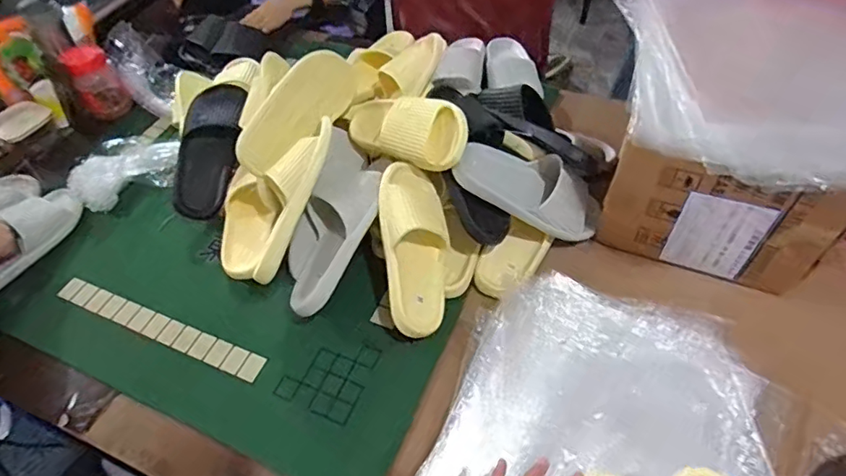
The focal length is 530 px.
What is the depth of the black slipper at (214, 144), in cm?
97.4
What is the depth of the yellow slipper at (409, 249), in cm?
77.5
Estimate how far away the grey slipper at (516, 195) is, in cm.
81.6
